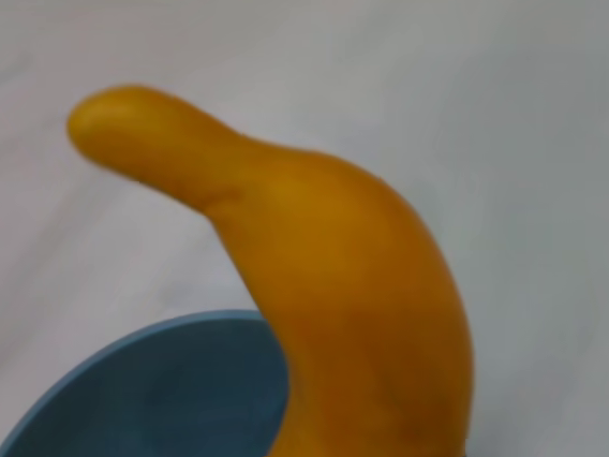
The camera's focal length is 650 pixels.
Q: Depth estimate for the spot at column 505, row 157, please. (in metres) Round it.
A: Approx. 0.30 metres
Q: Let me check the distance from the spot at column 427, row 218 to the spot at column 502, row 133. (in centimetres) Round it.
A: Approx. 6 centimetres
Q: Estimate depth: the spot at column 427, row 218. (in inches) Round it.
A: Approx. 11 inches
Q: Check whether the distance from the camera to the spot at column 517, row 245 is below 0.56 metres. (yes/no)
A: Yes
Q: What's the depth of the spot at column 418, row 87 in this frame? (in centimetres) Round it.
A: Approx. 34 centimetres
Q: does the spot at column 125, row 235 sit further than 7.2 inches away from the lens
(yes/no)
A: Yes
